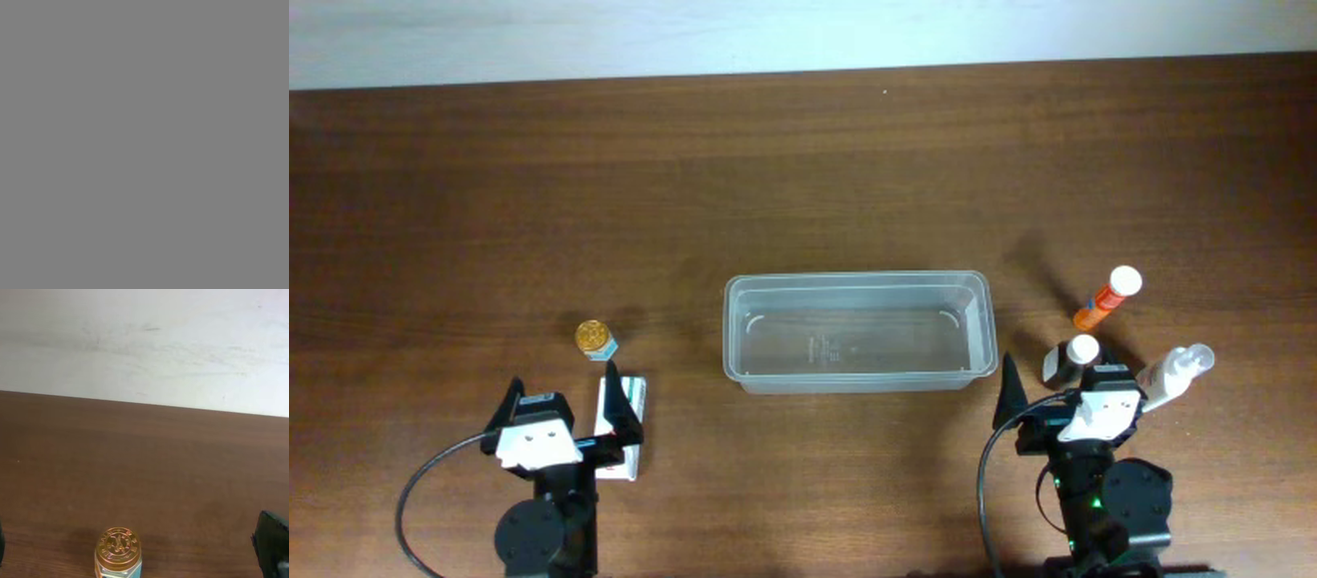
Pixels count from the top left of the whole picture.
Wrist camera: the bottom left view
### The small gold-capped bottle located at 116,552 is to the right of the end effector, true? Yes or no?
no

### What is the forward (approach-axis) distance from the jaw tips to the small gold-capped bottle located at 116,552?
roughly 83 millimeters

